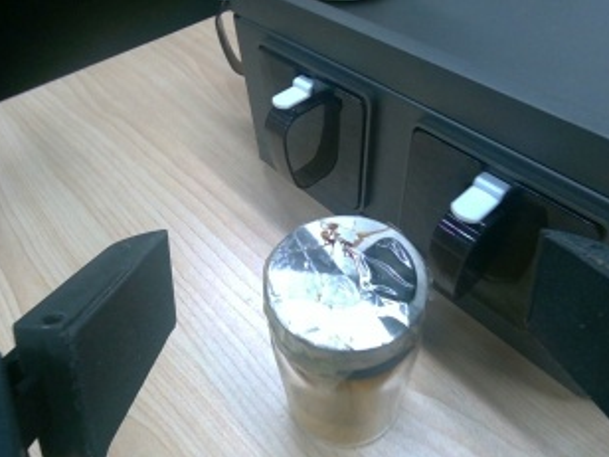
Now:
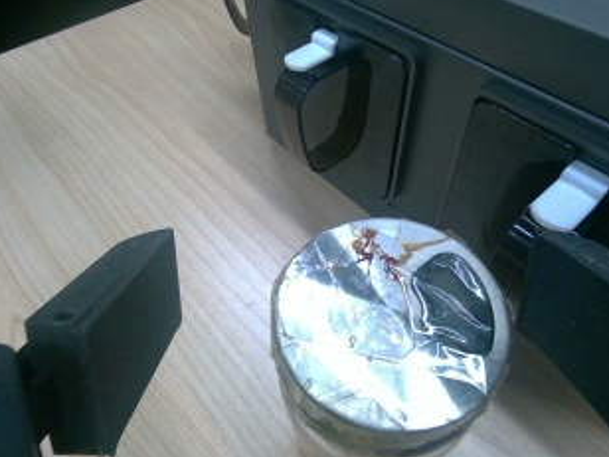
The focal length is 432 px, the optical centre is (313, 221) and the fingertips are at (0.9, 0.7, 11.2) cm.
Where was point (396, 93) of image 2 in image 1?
[359, 125]
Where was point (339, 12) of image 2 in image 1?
[313, 64]
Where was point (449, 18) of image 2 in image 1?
[394, 68]
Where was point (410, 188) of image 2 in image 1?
[375, 200]
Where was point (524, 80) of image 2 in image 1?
[448, 116]
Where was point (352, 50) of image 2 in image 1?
[326, 91]
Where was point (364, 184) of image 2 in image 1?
[341, 198]
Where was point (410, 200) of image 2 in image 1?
[376, 209]
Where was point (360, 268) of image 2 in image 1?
[326, 250]
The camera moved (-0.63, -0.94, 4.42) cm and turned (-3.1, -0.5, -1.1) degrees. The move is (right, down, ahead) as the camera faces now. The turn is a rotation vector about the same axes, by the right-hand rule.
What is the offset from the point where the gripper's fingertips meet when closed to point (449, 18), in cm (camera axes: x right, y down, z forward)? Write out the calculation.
In image 1: (394, 68)
Lens distortion: small
Corrected for the turn = (394, 68) rotated by (3.1, 0.5, 1.1) degrees = (403, 43)
Disparity in x = 403 - 449 = -46 px
Pixels from centre = 403 - 313 = 90 px
Depth = (focal length · move right - pixels from centre · move ahead) / disparity = (432 · (-0.63) - 90 · 4.42) / (-46) = (-272.16 - 397.8) / (-46) = -669.96 / (-46) = 14.6 cm
Right of the camera = (x - centre x) · depth / focal length = (449 - 313) · 14.6 / 432 = 4.6 cm
Down from the camera = (y - centre y) · depth / focal length = (18 - 221) · 14.6 / 432 = -6.9 cm
From the fingertips = (right, down, depth) - fingertips = (4.6, -6.9, 14.6) - (0.9, 0.7, 11.2) = (3.7, -7.6, 3.4) cm
Between the fingers? no
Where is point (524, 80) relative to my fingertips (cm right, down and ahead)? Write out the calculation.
In image 1: (448, 116)
Lens distortion: small
Corrected for the turn = (448, 116) rotated by (3.1, 0.5, 1.1) degrees = (456, 93)
Disparity in x = 456 - 524 = -68 px
Pixels from centre = 456 - 313 = 143 px
Depth = (focal length · move right - pixels from centre · move ahead) / disparity = (432 · (-0.63) - 143 · 4.42) / (-68) = (-272.16 - 632.06) / (-68) = -904.22 / (-68) = 13.3 cm
Right of the camera = (x - centre x) · depth / focal length = (524 - 313) · 13.3 / 432 = 6.5 cm
Down from the camera = (y - centre y) · depth / focal length = (80 - 221) · 13.3 / 432 = -4.3 cm
From the fingertips = (right, down, depth) - fingertips = (6.5, -4.3, 13.3) - (0.9, 0.7, 11.2) = (5.6, -5.0, 2.1) cm
Between the fingers? no
